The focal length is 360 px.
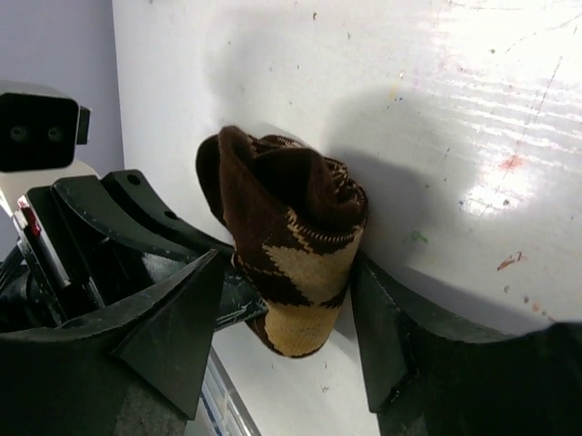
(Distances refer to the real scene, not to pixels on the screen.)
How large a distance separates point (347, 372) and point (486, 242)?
98 mm

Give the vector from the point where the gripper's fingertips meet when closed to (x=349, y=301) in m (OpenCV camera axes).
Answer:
(0.028, 0.019, 0.010)

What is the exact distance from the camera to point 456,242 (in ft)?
0.368

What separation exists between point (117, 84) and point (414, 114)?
60.8 centimetres

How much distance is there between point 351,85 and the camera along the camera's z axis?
0.140 m

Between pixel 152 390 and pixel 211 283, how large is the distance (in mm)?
52

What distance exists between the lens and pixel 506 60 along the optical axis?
0.092 m

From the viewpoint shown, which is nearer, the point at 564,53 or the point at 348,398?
the point at 564,53

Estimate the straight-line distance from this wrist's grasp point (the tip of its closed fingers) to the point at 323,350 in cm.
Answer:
6.3

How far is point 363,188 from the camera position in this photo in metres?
0.142

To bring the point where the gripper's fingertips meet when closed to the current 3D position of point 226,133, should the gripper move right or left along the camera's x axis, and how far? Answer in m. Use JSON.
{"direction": "left", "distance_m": 0.019}

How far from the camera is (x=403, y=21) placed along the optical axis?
0.116 meters

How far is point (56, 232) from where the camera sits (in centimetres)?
17.3

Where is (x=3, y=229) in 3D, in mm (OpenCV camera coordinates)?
(-504, 22, 603)

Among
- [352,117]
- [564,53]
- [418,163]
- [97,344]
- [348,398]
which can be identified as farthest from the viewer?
[348,398]

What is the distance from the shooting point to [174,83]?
1.057 feet

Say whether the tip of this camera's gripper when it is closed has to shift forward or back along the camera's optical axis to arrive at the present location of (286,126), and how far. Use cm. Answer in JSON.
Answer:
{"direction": "forward", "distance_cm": 3.2}

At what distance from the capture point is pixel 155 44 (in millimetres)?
359

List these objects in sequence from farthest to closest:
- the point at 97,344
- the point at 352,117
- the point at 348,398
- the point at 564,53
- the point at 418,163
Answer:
the point at 348,398
the point at 352,117
the point at 418,163
the point at 564,53
the point at 97,344

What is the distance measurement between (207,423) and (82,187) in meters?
0.300

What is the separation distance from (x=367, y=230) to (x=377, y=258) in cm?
1.2

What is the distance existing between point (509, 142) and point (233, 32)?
179mm

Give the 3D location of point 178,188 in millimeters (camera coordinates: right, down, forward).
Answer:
(-120, -28, 359)

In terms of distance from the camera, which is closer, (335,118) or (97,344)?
(97,344)

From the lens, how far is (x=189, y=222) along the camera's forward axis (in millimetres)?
342

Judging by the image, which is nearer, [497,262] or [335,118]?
[497,262]

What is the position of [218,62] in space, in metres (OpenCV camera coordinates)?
(-0.053, -0.103, 0.239)
